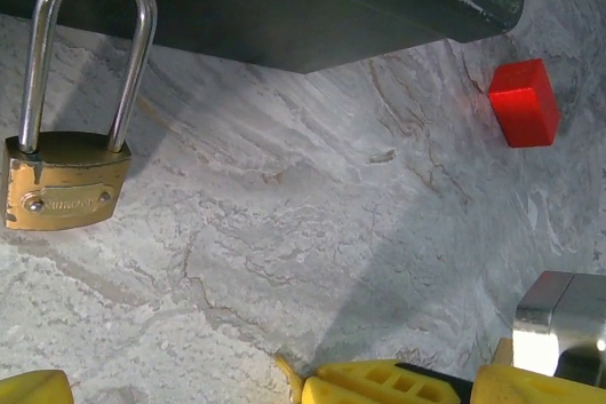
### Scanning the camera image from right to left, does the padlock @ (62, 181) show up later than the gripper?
Yes

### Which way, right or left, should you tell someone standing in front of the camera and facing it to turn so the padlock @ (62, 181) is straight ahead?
Right

